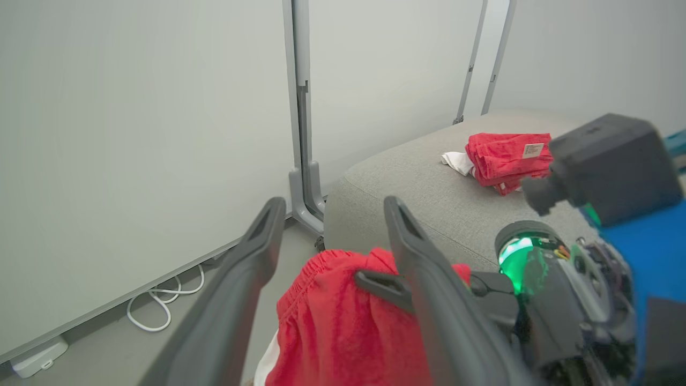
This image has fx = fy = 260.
depth difference (point (375, 17) farther than the red garment at (332, 327)): 691 millimetres
line length point (375, 17) to the red garment at (332, 327): 935 millimetres
sensor-to-point (206, 300) distance: 64 millimetres
point (57, 213) depth from viewpoint: 474 millimetres
point (77, 188) distance from viewpoint: 484 millimetres
point-to-point distance point (57, 213)–point (61, 356): 364 millimetres
closest to lens, point (427, 264) or point (61, 356): Point (427, 264)
